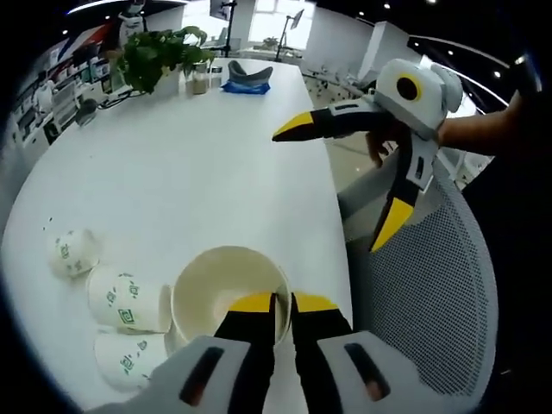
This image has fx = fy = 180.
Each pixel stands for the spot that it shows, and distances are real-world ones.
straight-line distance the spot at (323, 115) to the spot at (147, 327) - 277 mm
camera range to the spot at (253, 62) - 1154 mm
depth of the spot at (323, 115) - 174 mm
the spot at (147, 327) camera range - 106 mm
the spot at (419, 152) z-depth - 133 mm
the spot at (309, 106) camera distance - 581 mm
